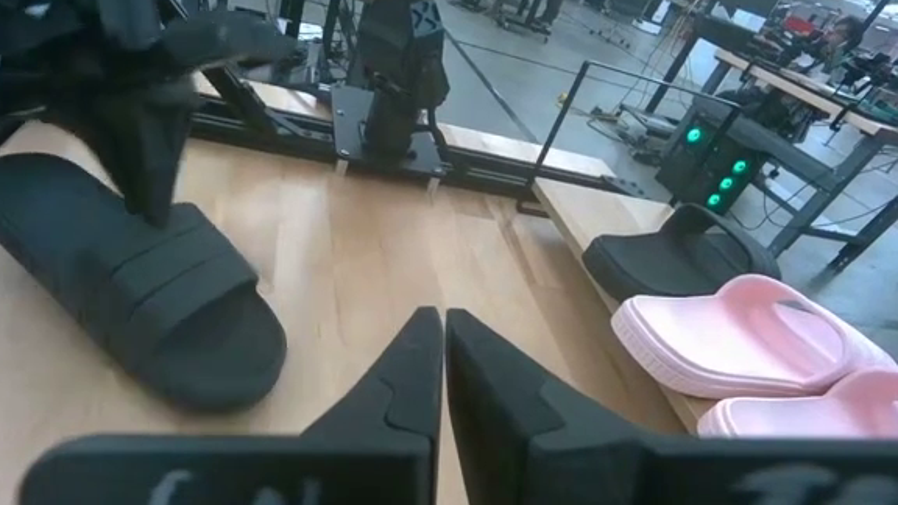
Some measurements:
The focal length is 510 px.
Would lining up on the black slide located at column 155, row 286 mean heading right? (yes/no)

No

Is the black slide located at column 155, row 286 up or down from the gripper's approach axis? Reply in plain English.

In the gripper's frame, the vertical direction toward the black slide located at column 155, row 286 is down.

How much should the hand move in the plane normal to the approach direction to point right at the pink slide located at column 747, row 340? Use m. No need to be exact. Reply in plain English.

In the tool frame, pointing the fingers straight at the pink slide located at column 747, row 340 calls for a shift of 0.25 m to the right and 0.15 m down.

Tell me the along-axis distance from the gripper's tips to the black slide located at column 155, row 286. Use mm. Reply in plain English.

The black slide located at column 155, row 286 lies ahead of the gripper tips, along the gripper axis, by 158 mm.

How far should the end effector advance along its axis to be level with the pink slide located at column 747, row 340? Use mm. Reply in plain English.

To be level with the pink slide located at column 747, row 340, the gripper must still advance 240 mm.

